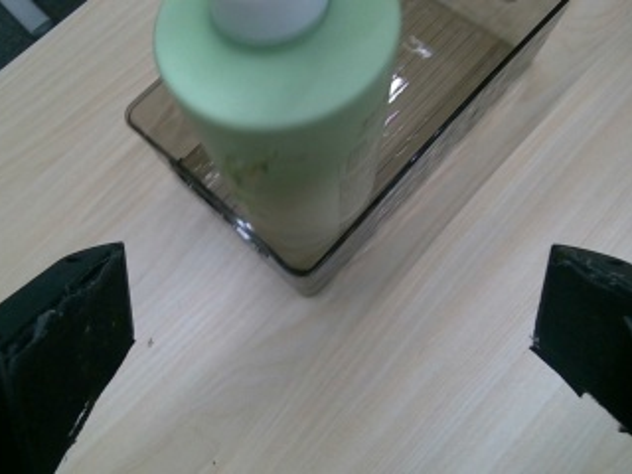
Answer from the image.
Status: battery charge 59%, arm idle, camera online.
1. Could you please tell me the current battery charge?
59%
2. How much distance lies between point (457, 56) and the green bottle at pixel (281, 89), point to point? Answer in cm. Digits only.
27.2
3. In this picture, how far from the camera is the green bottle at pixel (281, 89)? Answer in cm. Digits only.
12.1
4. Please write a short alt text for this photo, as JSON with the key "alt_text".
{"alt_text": "A pale green bottle standing in a translucent brownish tray on a light wood-grain surface, with dark gripper fingers at either side."}
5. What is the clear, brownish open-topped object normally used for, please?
Holding and organising small items.
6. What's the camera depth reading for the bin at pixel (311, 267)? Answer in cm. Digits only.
23.3
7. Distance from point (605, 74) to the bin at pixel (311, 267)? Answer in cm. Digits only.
27.8
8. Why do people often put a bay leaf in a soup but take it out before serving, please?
It adds flavour while cooking but stays tough and unpleasant to chew.
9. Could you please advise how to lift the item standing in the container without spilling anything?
Grip its sides and keep it upright.
